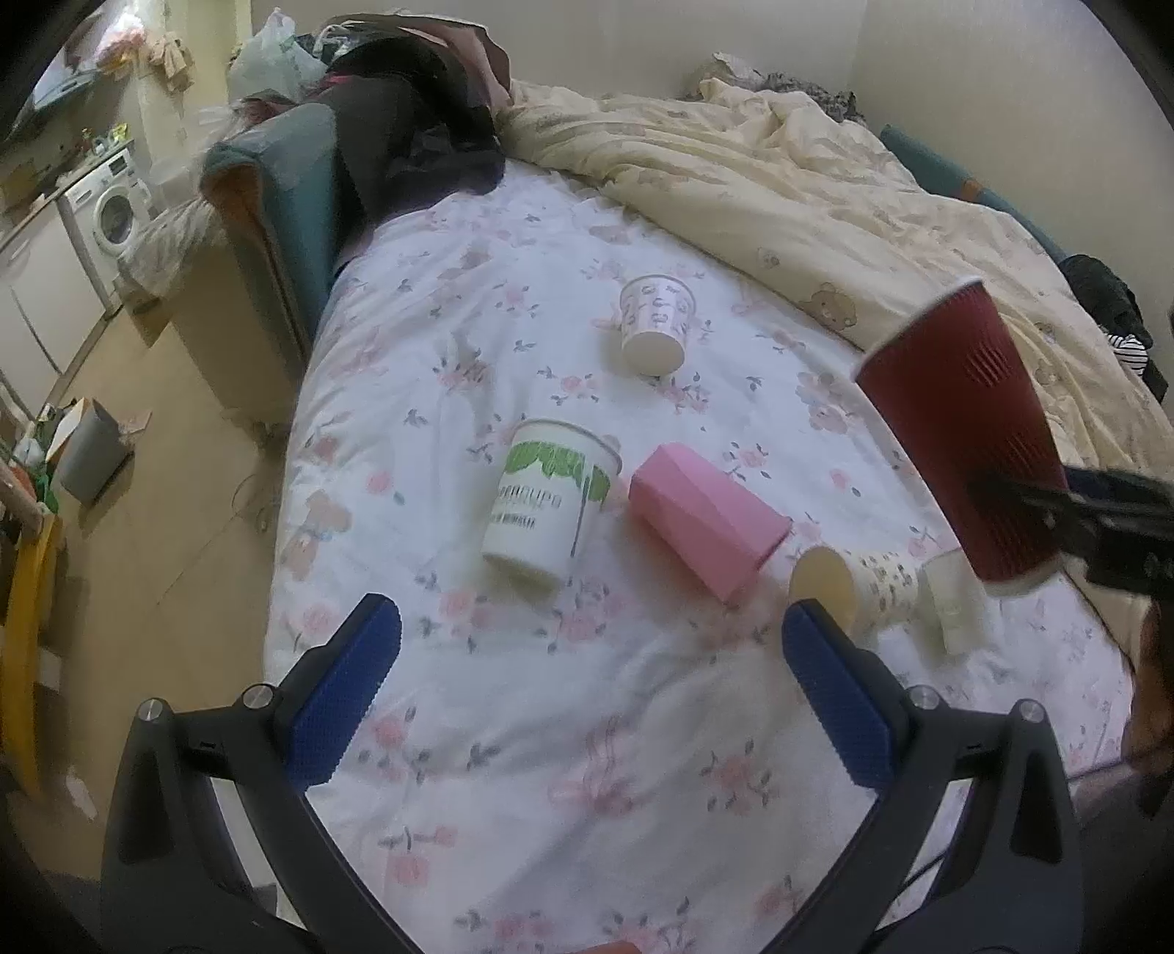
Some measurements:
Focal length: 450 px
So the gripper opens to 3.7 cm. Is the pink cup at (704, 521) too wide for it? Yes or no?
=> Yes.
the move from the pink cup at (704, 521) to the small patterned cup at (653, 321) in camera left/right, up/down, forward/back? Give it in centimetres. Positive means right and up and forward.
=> (-1.4, 14.9, 9.8)
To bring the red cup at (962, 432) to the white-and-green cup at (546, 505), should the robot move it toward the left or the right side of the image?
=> left
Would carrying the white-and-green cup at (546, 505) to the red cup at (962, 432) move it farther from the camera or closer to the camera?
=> closer
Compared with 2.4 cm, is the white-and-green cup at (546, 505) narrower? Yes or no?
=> No.
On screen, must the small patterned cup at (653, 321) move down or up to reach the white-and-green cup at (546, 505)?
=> down
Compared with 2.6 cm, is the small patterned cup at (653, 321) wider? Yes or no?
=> Yes.
